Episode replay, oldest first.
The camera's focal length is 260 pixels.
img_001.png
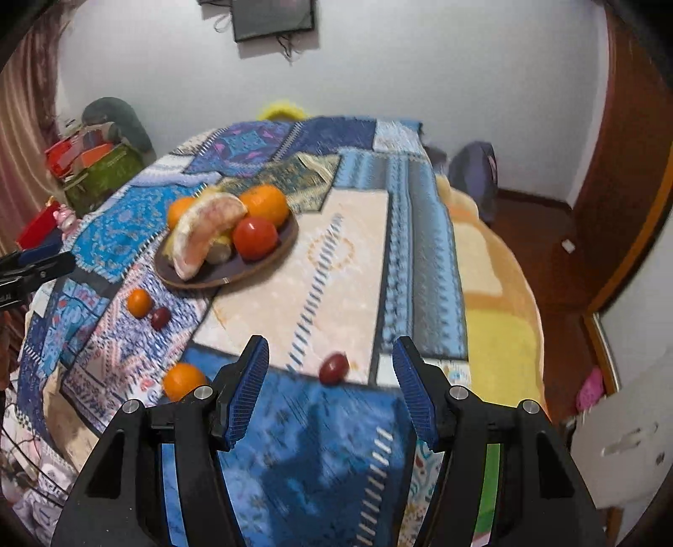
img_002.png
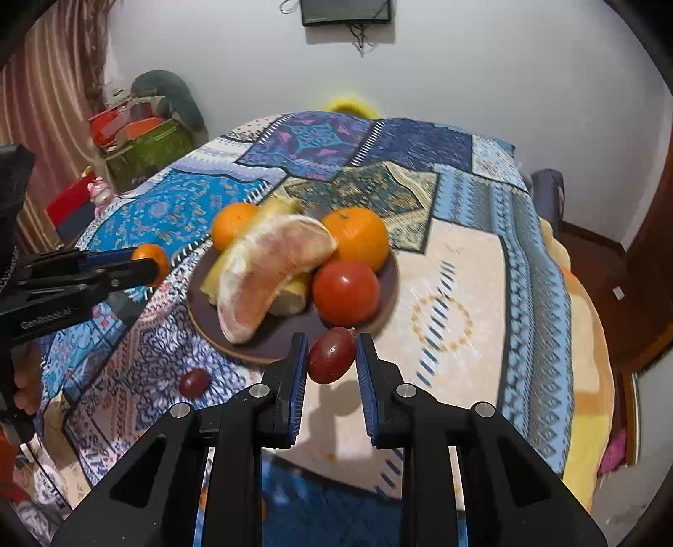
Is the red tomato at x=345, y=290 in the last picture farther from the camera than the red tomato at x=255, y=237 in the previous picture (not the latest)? nope
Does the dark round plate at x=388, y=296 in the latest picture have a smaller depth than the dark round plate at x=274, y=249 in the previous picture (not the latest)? yep
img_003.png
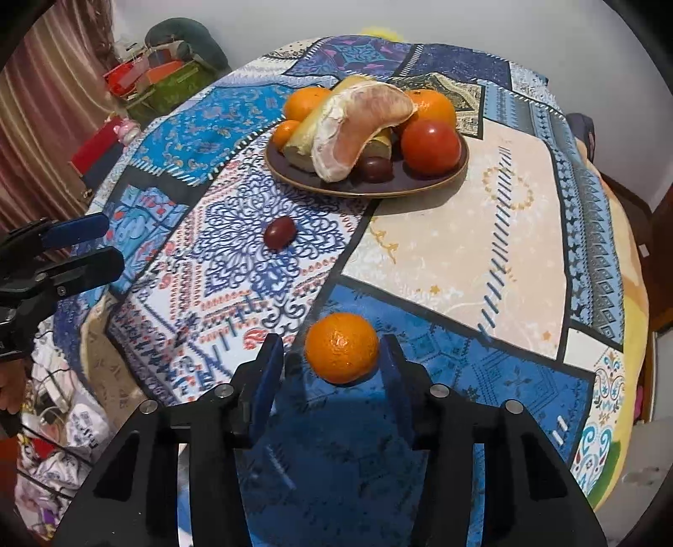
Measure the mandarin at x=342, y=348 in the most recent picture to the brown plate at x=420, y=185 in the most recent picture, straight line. 13.0 centimetres
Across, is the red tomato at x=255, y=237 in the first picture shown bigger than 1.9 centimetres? yep
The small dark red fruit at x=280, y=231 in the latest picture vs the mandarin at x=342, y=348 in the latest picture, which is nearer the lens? the mandarin
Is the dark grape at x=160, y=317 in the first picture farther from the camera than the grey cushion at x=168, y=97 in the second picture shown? nope
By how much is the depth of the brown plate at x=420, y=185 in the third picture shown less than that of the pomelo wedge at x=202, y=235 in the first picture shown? 7.8 centimetres
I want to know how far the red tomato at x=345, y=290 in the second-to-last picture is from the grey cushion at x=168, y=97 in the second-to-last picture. 161.7 centimetres
